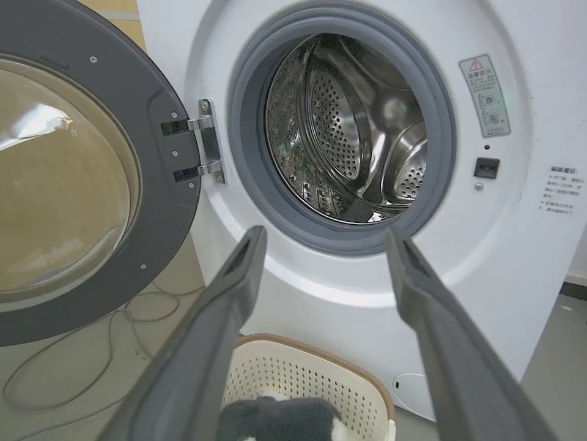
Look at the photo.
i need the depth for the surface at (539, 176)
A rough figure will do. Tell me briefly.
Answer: Looks like 10 inches.
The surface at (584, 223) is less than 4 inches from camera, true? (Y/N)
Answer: N
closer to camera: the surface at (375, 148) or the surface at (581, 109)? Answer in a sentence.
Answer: Pretty sure it's the surface at (581, 109).
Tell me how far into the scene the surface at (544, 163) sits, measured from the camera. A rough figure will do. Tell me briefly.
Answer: Approximately 10 inches.
